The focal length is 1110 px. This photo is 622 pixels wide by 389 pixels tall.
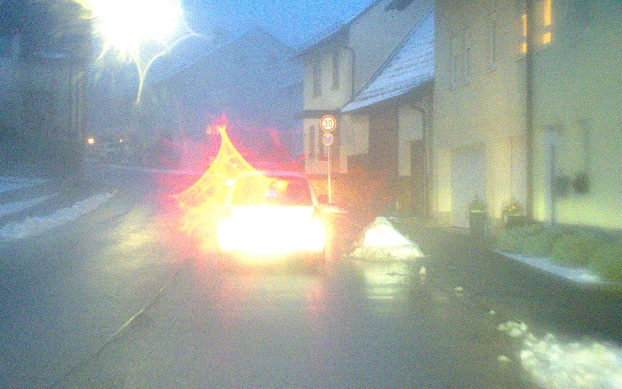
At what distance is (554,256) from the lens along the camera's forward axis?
16683mm

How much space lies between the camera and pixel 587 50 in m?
18.7

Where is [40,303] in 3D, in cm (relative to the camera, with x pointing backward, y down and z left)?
(-1219, 123, 295)

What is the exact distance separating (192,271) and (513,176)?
10299 mm

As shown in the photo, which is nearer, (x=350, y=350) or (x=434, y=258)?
(x=350, y=350)

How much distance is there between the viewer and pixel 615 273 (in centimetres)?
1388

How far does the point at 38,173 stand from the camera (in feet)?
150

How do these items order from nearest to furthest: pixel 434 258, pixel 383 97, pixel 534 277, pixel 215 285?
pixel 215 285 → pixel 534 277 → pixel 434 258 → pixel 383 97

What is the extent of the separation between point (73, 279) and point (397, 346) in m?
6.36

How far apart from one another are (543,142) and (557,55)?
67.5 inches

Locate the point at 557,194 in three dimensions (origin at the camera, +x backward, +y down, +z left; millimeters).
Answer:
(-20626, 66, -4618)

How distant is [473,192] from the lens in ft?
93.3

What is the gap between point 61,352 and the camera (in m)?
9.14

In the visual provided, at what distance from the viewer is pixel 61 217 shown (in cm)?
2519

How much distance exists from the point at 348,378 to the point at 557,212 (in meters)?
13.3

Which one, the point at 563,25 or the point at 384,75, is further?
the point at 384,75

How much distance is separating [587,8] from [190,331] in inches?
443

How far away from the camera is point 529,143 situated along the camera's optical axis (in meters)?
23.5

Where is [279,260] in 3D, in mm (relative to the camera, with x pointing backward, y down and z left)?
(-15473, 963, 407)

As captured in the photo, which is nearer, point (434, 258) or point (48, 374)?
point (48, 374)

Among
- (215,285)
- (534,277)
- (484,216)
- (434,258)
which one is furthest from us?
(484,216)

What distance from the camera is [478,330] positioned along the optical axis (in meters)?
10.3

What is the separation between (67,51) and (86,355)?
41929 mm
